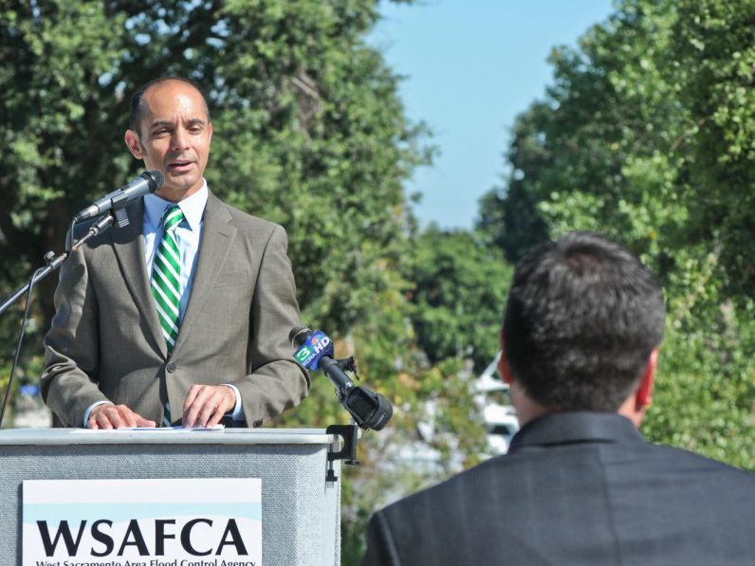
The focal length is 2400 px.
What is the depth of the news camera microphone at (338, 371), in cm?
596.2
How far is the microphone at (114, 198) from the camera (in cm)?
708.5
